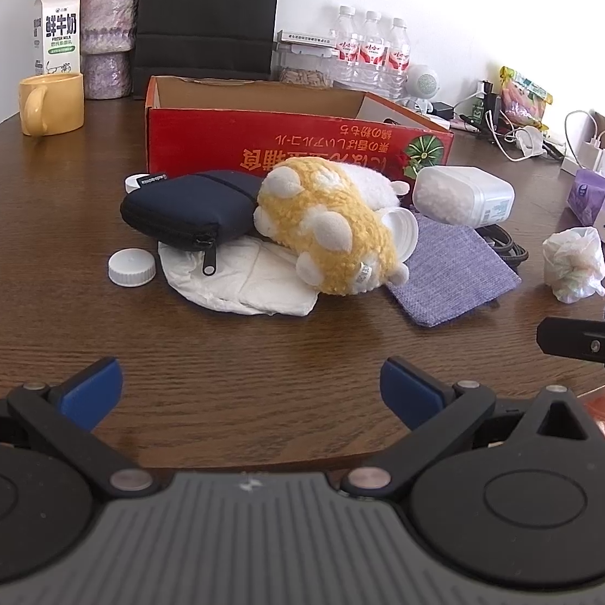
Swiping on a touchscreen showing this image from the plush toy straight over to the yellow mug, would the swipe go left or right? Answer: Left.
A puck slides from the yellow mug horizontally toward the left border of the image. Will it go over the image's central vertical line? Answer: No.
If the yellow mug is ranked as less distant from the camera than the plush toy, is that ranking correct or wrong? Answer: Wrong.
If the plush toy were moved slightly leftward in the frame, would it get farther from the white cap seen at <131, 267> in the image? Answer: No.
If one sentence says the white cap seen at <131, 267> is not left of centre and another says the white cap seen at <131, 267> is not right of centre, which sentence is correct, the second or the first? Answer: The second.
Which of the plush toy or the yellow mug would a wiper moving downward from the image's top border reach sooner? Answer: The yellow mug.
